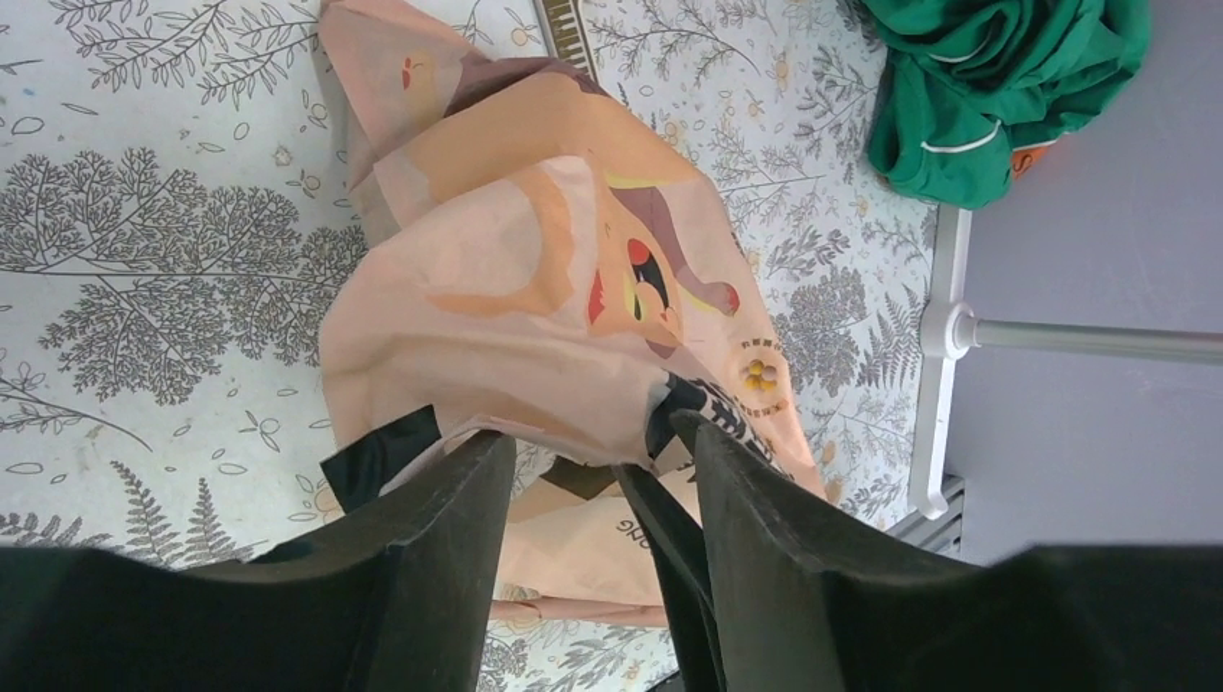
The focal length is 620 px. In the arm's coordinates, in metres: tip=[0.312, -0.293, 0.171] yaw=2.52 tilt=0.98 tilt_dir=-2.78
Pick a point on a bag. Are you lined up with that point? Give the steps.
Bag: at (550, 316)
Where the gripper would land if it went straight down: (567, 419)
Error right in the picture ≈ 0.004 m
Error up in the picture ≈ 0.026 m
Picture right, in the arm's axes = (cos(yaw), sin(yaw)) = (cos(2.52), sin(2.52)) = (-0.813, 0.582)
Picture up, in the arm's axes = (-sin(yaw), cos(yaw)) = (-0.582, -0.813)
Move = error right * picture right + error up * picture up = 0.004 * (-0.813, 0.582) + 0.026 * (-0.582, -0.813) = (-0.018, -0.019) m
Goal = tip + move = (0.312, -0.293) + (-0.018, -0.019) = (0.294, -0.312) m
Distance to move = sqrt((-0.018)^2 + (-0.019)^2) = 0.026 m
Lined up (within 0.02 m)? 0.026 >= 0.02, so no
